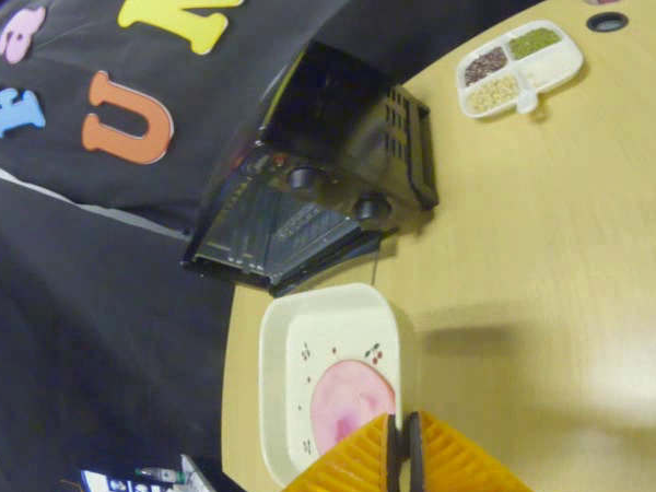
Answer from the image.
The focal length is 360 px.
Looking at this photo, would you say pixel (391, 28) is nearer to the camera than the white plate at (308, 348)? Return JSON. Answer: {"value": false}
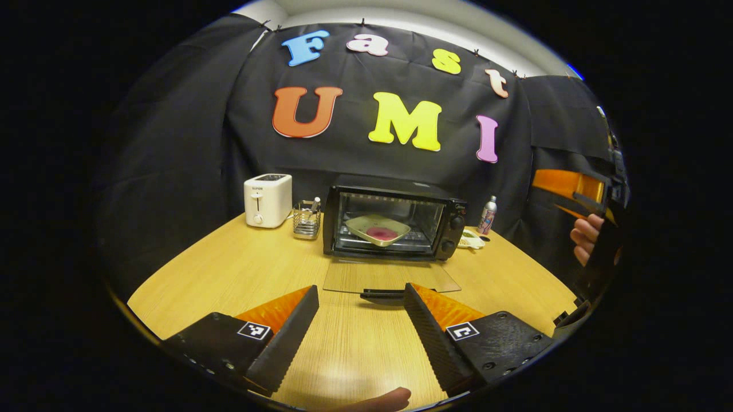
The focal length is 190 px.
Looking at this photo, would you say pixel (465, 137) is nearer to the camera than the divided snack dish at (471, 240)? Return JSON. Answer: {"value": false}
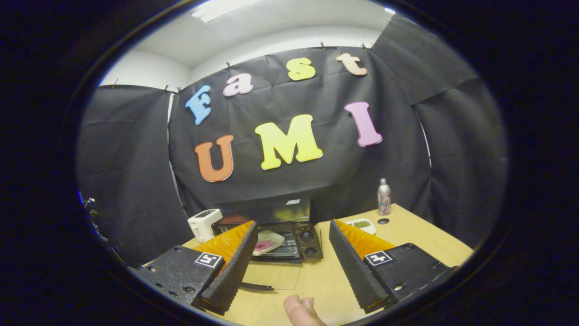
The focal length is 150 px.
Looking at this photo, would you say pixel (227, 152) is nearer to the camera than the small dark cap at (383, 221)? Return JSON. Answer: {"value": false}
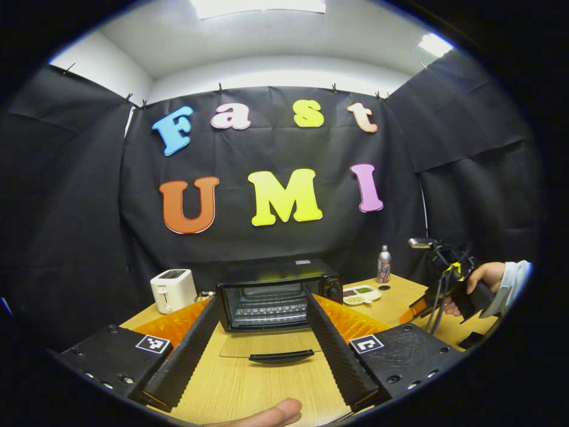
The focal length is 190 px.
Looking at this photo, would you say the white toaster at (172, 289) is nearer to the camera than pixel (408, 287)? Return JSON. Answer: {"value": true}
